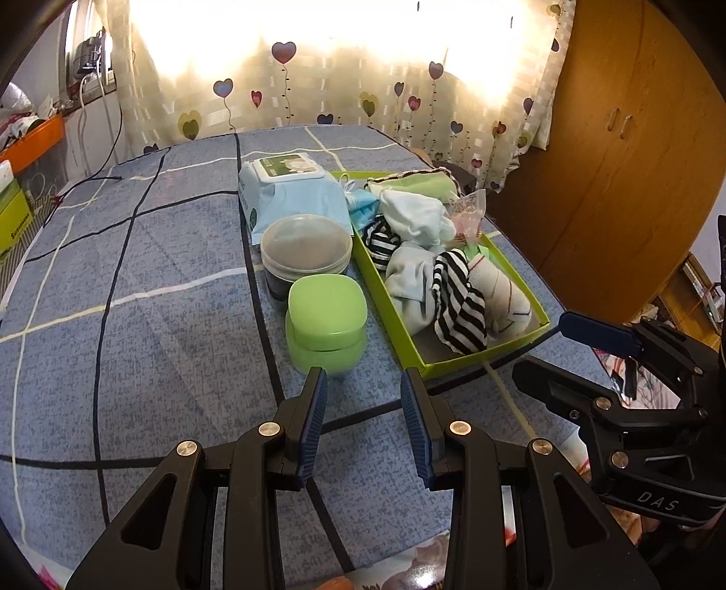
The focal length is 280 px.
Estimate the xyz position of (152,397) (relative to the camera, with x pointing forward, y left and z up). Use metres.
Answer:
(0.159, 0.158, -0.070)

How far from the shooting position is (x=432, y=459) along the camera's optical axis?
0.07 m

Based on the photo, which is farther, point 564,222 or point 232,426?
point 564,222

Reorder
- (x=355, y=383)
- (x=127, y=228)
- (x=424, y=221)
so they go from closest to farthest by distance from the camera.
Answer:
(x=355, y=383)
(x=424, y=221)
(x=127, y=228)

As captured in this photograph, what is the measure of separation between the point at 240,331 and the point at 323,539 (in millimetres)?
167

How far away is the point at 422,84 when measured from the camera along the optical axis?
2.100 ft

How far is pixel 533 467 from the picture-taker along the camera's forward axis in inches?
2.23

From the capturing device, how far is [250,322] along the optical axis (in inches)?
8.55

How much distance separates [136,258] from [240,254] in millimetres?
135

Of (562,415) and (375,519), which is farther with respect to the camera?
(375,519)

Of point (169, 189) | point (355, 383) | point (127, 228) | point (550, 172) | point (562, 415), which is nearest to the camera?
point (562, 415)

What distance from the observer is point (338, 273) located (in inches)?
7.76

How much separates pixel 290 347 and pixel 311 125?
0.61 metres

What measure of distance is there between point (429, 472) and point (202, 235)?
0.31m

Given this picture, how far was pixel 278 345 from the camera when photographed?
0.21 metres

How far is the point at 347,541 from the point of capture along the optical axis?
0.408 feet

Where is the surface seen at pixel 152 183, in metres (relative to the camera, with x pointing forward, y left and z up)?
(0.344, 0.355, 0.207)

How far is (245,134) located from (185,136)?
0.16 meters

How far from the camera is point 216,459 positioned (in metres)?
0.07

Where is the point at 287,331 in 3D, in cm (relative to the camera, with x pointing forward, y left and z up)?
(17.0, 4.5, -1.7)

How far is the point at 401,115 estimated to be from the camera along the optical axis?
27.28 inches

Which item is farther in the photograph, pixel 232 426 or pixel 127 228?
pixel 127 228

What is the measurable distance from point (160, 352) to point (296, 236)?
0.485 feet
